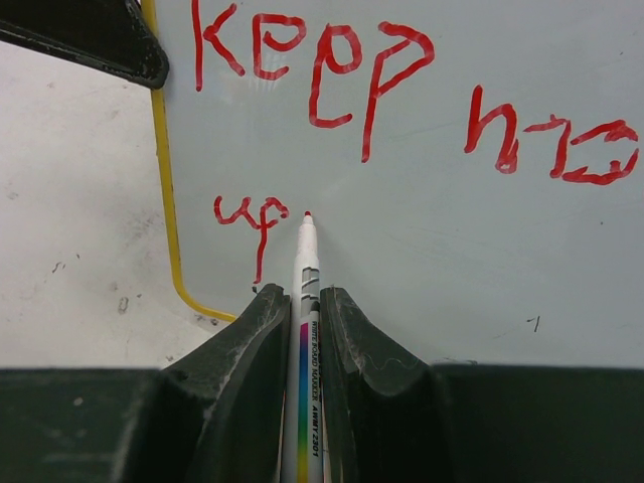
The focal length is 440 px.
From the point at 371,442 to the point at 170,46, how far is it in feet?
0.590

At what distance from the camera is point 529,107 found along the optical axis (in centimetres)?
15.2

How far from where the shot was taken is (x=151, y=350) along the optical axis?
0.882 feet

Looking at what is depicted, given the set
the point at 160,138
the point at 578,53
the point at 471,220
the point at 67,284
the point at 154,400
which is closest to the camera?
the point at 154,400

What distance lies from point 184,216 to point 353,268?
0.092m

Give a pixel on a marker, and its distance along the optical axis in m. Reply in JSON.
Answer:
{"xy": [306, 247], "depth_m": 0.169}

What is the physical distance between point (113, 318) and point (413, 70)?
23.6cm

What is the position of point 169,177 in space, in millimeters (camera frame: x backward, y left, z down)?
(-216, 76, -32)

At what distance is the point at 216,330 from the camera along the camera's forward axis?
274 mm

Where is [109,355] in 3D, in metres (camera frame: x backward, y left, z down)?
(-0.268, 0.133, 0.071)

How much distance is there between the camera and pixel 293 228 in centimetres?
21.1

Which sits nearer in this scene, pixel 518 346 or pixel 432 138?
pixel 432 138

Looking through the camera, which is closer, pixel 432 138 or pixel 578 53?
pixel 578 53

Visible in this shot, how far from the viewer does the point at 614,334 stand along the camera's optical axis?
190 millimetres

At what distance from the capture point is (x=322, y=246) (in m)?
0.211

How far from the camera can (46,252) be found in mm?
303

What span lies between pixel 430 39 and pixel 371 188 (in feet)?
0.203

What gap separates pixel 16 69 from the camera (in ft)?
1.300
